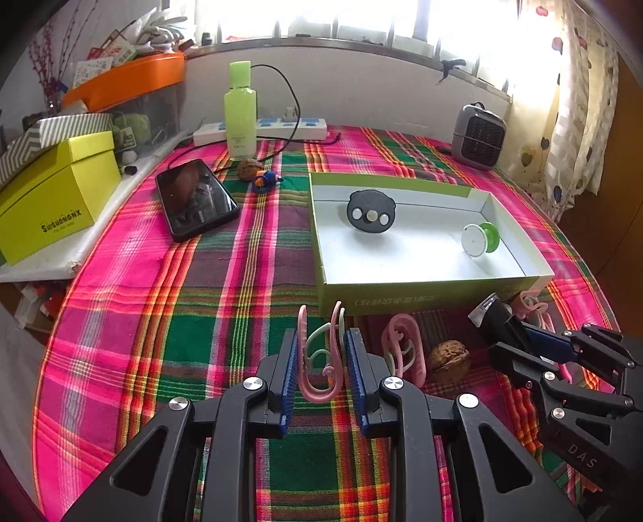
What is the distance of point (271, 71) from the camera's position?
0.437m

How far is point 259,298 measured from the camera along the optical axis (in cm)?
17.6

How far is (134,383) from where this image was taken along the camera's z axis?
0.394 feet

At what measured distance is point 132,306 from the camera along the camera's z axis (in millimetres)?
159

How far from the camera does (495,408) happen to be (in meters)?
0.124

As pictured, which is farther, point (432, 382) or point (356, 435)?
point (432, 382)

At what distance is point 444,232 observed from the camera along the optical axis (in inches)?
9.63

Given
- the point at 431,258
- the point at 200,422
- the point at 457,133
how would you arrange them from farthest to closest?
the point at 457,133, the point at 431,258, the point at 200,422

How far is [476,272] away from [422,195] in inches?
4.37

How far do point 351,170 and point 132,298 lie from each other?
0.305 meters

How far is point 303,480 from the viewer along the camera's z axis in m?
0.099

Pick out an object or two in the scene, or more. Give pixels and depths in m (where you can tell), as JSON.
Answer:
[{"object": "small blue toy", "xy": [265, 181], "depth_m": 0.263}, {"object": "yellow box", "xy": [56, 197]}, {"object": "power strip", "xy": [261, 131]}, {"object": "phone", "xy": [195, 199], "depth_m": 0.239}, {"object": "grey heater", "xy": [478, 137], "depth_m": 0.369}, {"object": "green bottle", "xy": [240, 109], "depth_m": 0.274}]

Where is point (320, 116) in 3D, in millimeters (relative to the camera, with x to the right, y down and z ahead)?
(-2, -395, 537)

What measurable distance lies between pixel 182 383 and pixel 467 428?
15.4cm

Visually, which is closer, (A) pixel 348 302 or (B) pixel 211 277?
(A) pixel 348 302

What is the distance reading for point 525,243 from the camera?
0.210 meters

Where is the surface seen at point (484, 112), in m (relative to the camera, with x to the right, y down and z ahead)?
(0.325, -0.321, 0.335)

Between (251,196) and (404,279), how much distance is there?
0.614ft
